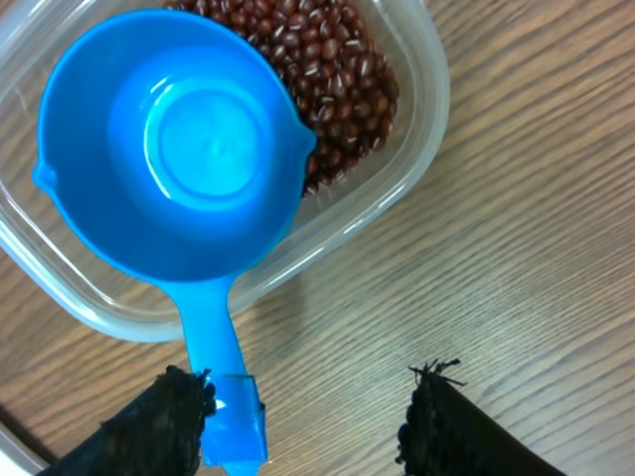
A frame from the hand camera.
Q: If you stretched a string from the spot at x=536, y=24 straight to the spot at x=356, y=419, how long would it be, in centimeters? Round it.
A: 23 centimeters
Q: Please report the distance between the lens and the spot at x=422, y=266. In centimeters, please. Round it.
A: 23 centimeters
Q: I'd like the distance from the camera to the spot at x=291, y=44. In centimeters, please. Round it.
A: 15 centimeters
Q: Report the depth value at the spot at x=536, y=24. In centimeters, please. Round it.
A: 19 centimeters
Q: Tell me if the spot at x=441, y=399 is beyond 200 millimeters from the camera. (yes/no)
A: no
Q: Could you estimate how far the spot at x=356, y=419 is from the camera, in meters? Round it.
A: 0.26 meters
